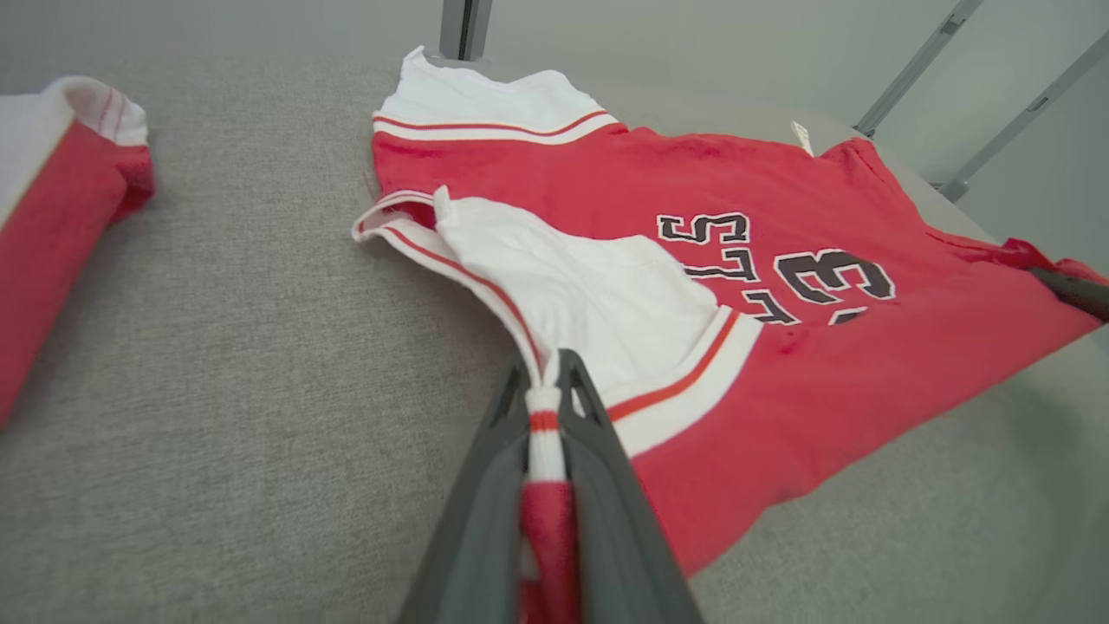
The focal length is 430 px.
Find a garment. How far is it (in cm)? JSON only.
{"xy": [783, 321], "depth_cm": 21.4}
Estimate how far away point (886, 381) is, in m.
0.188
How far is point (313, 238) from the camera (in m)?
0.170
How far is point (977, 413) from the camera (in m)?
0.247
